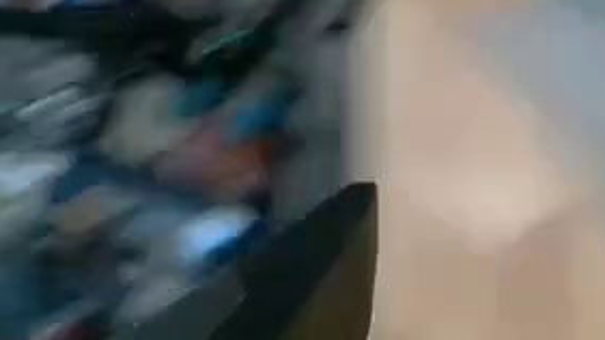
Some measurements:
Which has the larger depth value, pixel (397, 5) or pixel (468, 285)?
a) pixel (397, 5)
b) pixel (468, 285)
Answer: a
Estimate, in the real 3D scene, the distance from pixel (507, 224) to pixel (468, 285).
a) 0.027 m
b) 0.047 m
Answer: a
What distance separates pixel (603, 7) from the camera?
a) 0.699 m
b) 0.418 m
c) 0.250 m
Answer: c
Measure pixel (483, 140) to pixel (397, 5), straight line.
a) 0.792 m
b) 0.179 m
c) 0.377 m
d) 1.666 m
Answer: b
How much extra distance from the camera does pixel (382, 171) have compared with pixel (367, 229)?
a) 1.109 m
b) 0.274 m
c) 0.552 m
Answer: b
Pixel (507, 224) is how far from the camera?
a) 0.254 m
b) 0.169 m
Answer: a
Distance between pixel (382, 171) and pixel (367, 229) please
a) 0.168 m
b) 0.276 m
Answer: b
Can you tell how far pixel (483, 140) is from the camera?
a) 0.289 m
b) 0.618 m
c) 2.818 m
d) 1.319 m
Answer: a
